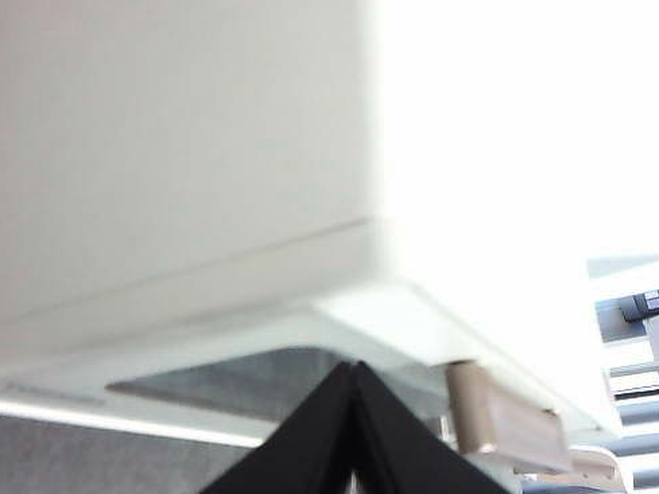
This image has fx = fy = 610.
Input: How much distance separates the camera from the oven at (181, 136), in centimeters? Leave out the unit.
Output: 15.3
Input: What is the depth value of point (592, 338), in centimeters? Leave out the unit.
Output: 36.3
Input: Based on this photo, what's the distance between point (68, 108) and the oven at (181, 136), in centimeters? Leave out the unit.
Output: 5.2
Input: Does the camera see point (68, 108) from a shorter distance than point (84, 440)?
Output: Yes
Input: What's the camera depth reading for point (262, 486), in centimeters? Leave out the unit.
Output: 8.2
